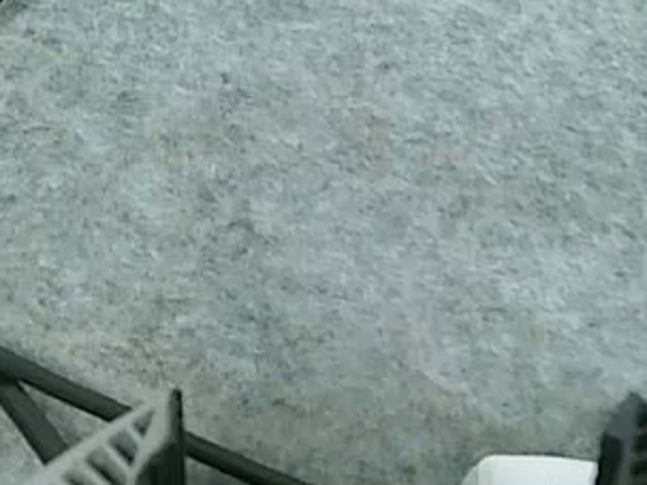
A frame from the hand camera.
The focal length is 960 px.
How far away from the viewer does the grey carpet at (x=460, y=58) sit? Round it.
Somewhere near 25 cm.
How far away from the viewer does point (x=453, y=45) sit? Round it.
Somewhere near 25 cm.
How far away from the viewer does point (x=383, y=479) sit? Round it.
Somewhere near 18 cm.
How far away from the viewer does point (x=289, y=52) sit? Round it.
Somewhere near 23 cm.
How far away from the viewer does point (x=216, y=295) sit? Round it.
Somewhere near 19 cm.
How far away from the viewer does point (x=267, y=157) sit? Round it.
Somewhere near 21 cm.
